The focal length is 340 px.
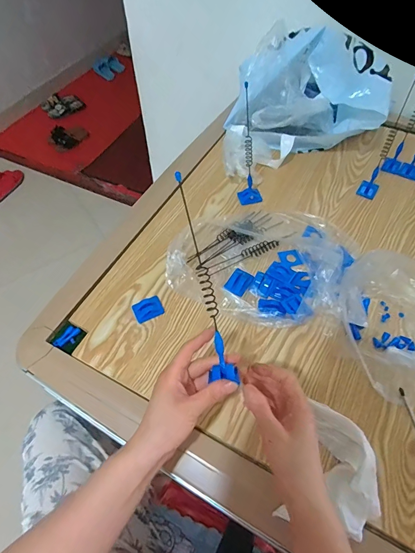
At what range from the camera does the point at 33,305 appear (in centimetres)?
148.1

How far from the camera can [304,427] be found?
13.36 inches

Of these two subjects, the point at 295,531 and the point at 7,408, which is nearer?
the point at 295,531

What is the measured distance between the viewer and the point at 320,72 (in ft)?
2.384

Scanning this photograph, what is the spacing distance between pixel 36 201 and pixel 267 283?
1776 mm

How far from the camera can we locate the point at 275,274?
0.573 m

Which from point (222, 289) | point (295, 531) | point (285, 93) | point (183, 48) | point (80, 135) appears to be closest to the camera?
point (295, 531)

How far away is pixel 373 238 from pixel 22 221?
184.9 cm

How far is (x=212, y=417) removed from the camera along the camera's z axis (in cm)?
45.5

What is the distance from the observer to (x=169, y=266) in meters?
0.549

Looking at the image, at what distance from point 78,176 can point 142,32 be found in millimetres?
1079

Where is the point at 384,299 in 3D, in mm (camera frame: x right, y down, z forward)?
(285, 38, 550)

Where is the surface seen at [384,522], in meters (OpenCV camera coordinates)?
(0.199, 0.278, 0.386)

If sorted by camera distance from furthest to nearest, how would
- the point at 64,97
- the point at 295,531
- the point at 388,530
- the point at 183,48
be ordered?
the point at 64,97
the point at 183,48
the point at 388,530
the point at 295,531

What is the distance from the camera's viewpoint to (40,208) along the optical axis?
1.921 metres

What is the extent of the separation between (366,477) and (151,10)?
129.7cm

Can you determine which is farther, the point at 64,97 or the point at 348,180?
the point at 64,97

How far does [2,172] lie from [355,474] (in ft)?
7.146

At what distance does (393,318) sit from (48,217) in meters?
1.876

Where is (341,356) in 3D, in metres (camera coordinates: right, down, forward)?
(0.195, 0.117, 0.499)

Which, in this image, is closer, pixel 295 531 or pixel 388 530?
pixel 295 531

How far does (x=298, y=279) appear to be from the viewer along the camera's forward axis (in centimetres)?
56.9

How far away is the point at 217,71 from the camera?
1.204 meters
